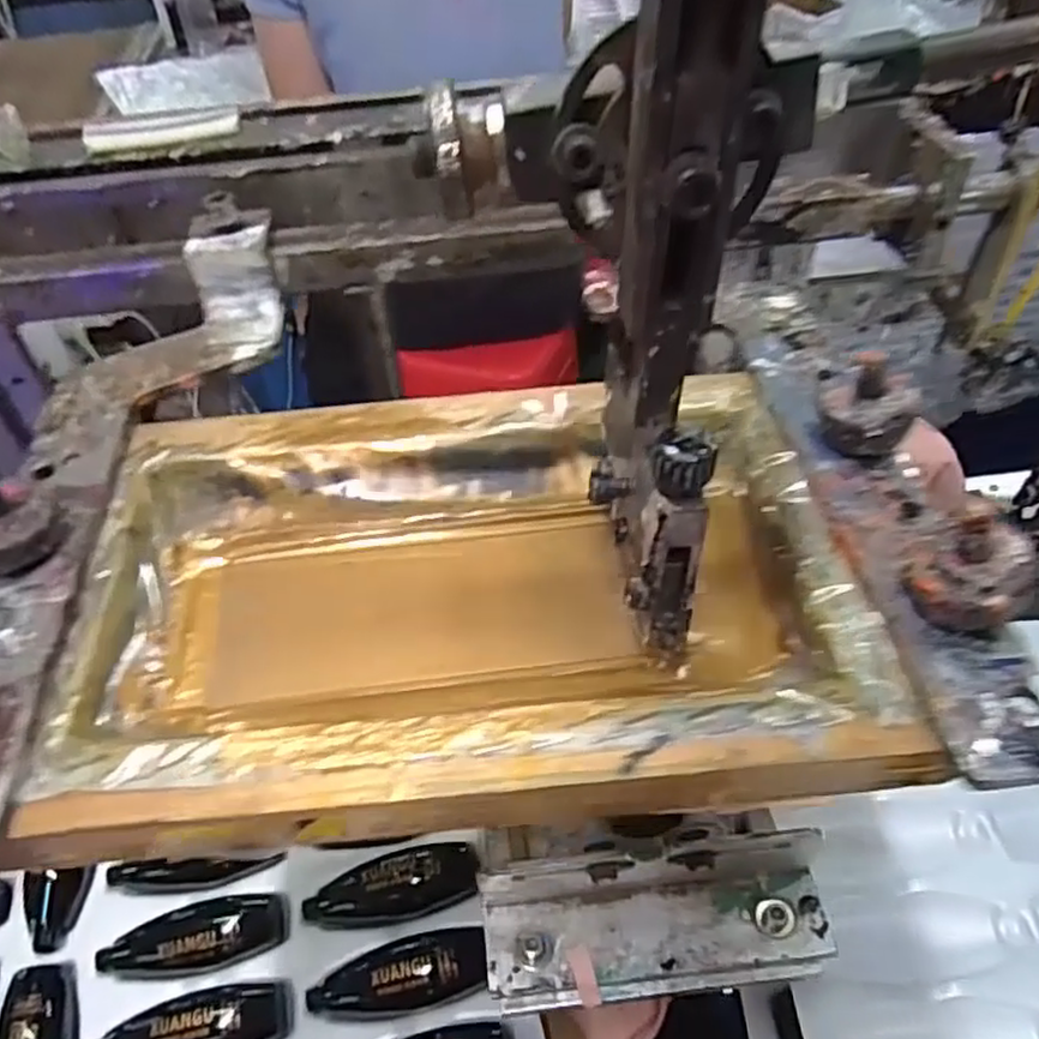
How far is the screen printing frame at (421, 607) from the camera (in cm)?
25.5
